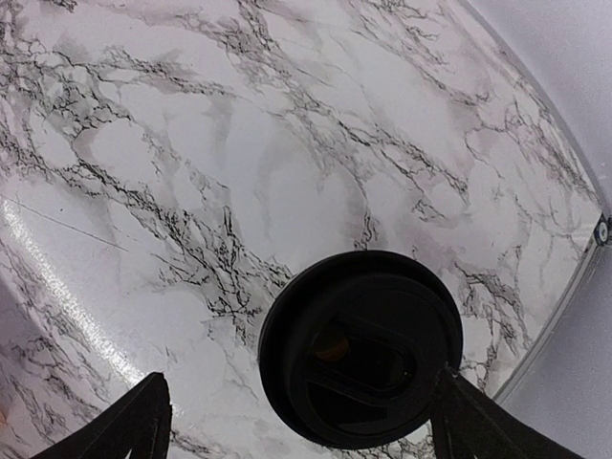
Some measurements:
**Question:** ok so the spot at (253, 25) and the lid located at (361, 349), which one is further away from the camera in this shot
**Answer:** spot at (253, 25)

**Question:** Estimate, in the real 3D scene, the distance from the spot at (153, 401) to the lid located at (361, 349). Use centimetres. Number only.
**Answer:** 7.4

**Question:** Check whether the distance from the camera to the spot at (153, 401) exceeds 11 centimeters. Yes or no?
**Answer:** no

**Question:** Measure the spot at (212, 412) to the spot at (462, 131), straight line. Use centimetres. Number only.
**Answer:** 31.4

**Question:** Which of the spot at (442, 142) or the spot at (212, 412) is the shorter distance from the camera?
**Answer:** spot at (212, 412)

**Question:** Compute the depth of the spot at (462, 131) in camera coordinates. Use centimetres. Number only.
**Answer:** 26.4

